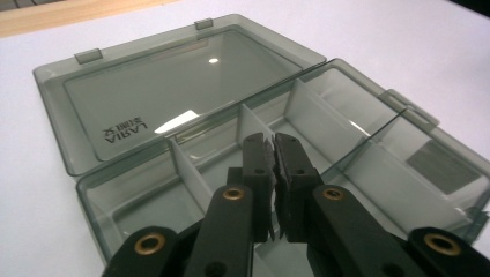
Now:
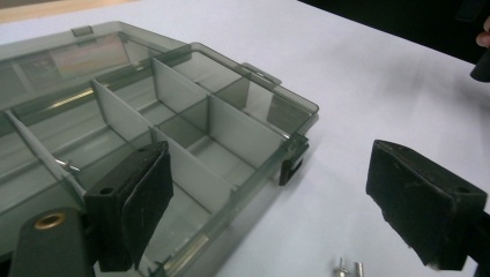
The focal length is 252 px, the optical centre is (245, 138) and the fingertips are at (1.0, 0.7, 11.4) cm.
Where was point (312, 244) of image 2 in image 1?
out of view
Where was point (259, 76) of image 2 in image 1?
[412, 112]
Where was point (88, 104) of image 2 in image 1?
[228, 123]
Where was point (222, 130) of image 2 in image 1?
[360, 171]
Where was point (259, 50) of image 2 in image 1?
[386, 60]
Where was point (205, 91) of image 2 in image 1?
[359, 131]
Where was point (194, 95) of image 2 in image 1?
[342, 131]
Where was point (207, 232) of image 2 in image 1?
out of view
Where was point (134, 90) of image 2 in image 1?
[267, 108]
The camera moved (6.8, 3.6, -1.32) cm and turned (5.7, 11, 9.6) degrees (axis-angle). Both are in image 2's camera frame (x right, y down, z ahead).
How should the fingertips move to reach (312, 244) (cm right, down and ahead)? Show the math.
In image 1: out of view, so can't triangulate
Depth by eye ≈ 15.5 cm
Right of the camera = (x - centre x) × depth / focal length = (312 - 245) × 15.5 / 252 = 4.1 cm
Down from the camera = (y - centre y) × depth / focal length = (244 - 138) × 15.5 / 252 = 6.5 cm
Offset = (right, down, depth) - fingertips = (4.1, 6.5, 15.5) - (1.0, 0.7, 11.4) = (3.1, 5.8, 4.1) cm
Between the fingers? no
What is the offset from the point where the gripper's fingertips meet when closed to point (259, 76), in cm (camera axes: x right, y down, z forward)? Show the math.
In image 1: (412, 112)
Lens distortion: small
With the camera's turn undone = (412, 112) rotated by (-5.7, -11, -9.6) degrees = (345, 118)
Parallax in x = 345 - 259 = 86 px
Pixels from centre = 345 - 245 = 100 px
Depth = (focal length × move right - pixels from centre × move ahead) / parallax = (252 × 6.8 - 100 × (-1.32)) / 86 = (1713.6 - (-132)) / 86 = 1845.6 / 86 = 21.5 cm
Right of the camera = (x - centre x) × depth / focal length = (259 - 245) × 21.5 / 252 = 1.2 cm
Down from the camera = (y - centre y) × depth / focal length = (76 - 138) × 21.5 / 252 = -5.3 cm
Offset = (right, down, depth) - fingertips = (1.2, -5.3, 21.5) - (1.0, 0.7, 11.4) = (0.2, -6.0, 10.1) cm
Between the fingers? no
